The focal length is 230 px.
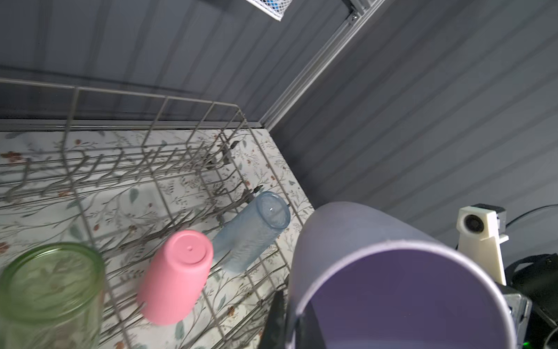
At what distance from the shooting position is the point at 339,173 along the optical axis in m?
0.750

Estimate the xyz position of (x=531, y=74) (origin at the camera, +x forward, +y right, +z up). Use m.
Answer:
(0.460, 0.529, 0.197)

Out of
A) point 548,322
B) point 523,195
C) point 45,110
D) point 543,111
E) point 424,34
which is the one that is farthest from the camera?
point 424,34

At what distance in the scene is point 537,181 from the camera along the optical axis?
0.479 m

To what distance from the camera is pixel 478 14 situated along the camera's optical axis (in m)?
0.494

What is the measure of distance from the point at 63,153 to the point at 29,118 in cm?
7.9

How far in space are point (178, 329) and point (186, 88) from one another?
0.441 m

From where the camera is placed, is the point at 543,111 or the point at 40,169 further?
the point at 543,111

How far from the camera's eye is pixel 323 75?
0.732m

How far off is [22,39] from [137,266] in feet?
1.061

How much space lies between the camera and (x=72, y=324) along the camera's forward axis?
0.186m

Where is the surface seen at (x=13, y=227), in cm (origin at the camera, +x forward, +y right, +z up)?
(31.5, -33.6, -6.3)

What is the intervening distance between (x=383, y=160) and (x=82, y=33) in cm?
68.1

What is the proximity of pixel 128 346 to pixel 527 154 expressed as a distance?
0.799 metres

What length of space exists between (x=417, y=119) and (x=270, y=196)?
0.465 m

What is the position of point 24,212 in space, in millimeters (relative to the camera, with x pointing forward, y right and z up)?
(329, -337, -46)

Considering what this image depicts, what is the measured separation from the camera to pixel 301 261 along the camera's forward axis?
9.7 cm

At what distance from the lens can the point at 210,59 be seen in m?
0.506

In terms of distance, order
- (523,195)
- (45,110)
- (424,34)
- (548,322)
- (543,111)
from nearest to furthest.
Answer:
(548,322), (45,110), (543,111), (523,195), (424,34)

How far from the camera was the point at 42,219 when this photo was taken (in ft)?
1.105

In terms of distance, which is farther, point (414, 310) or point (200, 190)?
point (200, 190)

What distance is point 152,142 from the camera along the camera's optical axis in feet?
1.676

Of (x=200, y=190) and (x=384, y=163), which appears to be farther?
(x=384, y=163)
